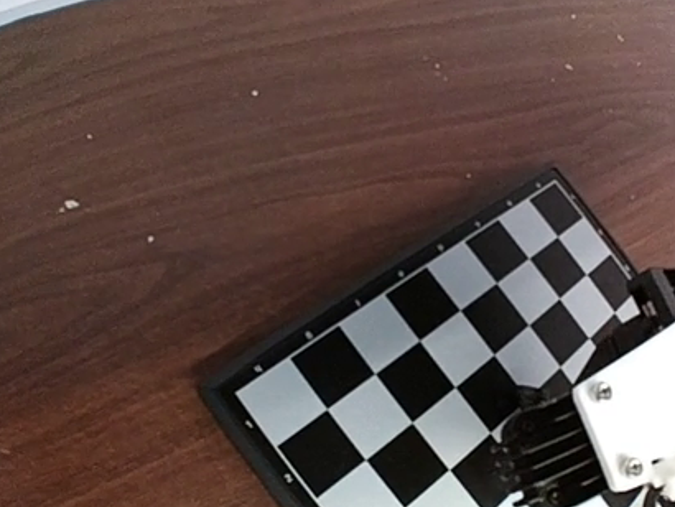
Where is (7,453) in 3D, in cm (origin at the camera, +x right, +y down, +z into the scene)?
(-17.3, 9.6, 23.9)

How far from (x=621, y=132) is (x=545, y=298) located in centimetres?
21.0

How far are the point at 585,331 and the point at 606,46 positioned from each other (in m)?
0.325

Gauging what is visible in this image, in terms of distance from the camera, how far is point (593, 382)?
0.154 metres

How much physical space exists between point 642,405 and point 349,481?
15.2 centimetres

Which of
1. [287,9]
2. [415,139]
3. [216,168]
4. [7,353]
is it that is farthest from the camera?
[287,9]

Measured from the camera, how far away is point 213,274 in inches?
11.92

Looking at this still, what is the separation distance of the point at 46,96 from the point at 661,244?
1.515 ft

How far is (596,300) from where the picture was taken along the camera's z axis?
1.080ft

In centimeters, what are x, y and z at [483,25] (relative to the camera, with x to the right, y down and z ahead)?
(12.0, -20.0, 44.4)

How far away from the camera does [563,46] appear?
18.16 inches

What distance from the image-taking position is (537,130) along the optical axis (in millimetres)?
403

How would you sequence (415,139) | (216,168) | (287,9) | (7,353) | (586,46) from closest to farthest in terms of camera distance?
(7,353) → (216,168) → (415,139) → (287,9) → (586,46)

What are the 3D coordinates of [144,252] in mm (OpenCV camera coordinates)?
(-108, -2, 299)

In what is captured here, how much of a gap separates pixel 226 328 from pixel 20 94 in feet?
0.707

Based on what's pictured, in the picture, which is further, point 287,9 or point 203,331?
point 287,9

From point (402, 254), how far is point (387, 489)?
13.0cm

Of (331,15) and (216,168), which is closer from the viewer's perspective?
(216,168)

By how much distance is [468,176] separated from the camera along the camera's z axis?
1.205 feet

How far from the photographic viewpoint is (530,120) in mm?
406

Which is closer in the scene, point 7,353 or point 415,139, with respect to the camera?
point 7,353

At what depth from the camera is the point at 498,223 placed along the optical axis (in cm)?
33.6

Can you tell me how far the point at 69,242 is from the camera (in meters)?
0.292
